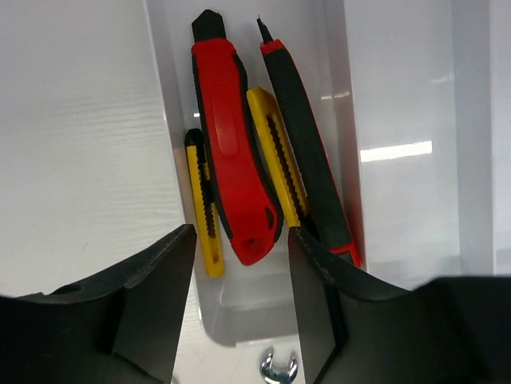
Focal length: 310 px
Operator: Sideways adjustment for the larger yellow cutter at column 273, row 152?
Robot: 1.8 cm right
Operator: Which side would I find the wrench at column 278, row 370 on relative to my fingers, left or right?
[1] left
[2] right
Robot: [2]
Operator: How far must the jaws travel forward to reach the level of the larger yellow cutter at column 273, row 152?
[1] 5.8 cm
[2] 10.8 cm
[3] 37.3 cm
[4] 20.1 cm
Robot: [1]
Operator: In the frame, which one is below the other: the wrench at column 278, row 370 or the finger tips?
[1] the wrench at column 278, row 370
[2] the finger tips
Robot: [1]
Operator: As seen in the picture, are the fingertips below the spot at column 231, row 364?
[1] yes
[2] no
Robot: [2]
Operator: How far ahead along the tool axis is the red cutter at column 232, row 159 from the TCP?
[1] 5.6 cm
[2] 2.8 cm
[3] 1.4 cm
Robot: [1]
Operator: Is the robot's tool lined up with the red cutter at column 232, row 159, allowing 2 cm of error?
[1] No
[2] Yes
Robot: [2]
